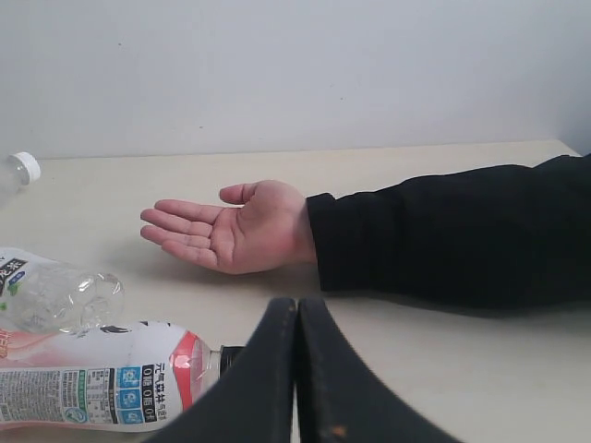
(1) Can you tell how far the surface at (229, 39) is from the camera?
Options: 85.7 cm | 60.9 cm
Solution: 60.9 cm
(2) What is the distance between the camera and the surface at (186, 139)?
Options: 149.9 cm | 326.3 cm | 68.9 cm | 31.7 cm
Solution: 68.9 cm
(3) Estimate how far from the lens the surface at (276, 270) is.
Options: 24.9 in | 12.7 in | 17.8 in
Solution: 17.8 in
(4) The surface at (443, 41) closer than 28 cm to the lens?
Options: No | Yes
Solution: No
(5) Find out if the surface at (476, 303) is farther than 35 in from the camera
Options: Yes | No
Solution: No
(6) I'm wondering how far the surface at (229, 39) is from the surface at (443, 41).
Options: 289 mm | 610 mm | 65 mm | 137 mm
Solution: 289 mm
